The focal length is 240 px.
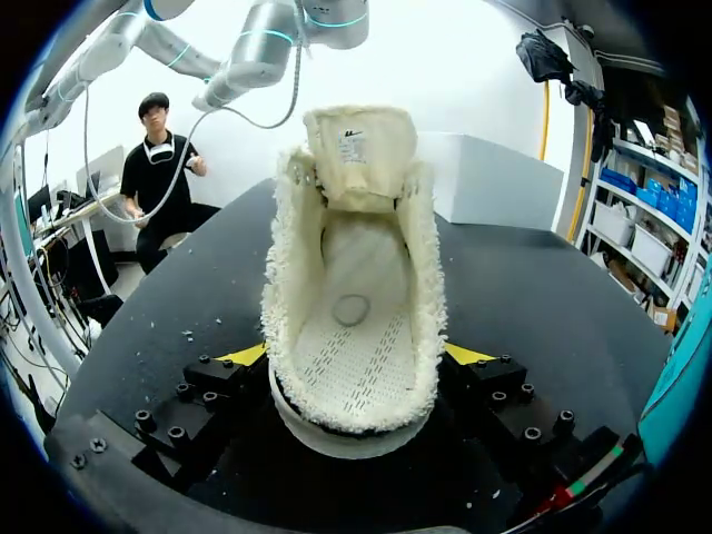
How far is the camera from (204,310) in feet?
0.475

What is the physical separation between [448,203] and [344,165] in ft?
0.785

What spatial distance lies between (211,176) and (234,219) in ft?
5.129

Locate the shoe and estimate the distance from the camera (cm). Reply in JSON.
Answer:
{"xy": [357, 299], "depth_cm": 15.4}

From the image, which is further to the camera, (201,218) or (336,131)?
(201,218)

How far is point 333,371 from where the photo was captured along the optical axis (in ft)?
0.342

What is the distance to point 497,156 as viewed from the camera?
293 mm

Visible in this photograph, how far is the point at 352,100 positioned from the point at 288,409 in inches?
64.68

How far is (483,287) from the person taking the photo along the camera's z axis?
193 mm

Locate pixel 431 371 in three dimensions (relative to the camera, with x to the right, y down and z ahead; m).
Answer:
(0.025, 0.036, 0.069)

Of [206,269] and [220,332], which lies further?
[206,269]

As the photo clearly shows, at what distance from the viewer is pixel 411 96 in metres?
1.260

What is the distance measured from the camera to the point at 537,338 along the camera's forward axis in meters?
0.133

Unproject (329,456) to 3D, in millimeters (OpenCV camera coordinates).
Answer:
(-11, 82, 74)

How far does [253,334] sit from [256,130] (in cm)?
163.7

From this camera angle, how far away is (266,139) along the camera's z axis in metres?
1.360

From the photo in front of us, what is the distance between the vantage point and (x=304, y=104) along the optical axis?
125.9 centimetres

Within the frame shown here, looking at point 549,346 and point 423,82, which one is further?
point 423,82
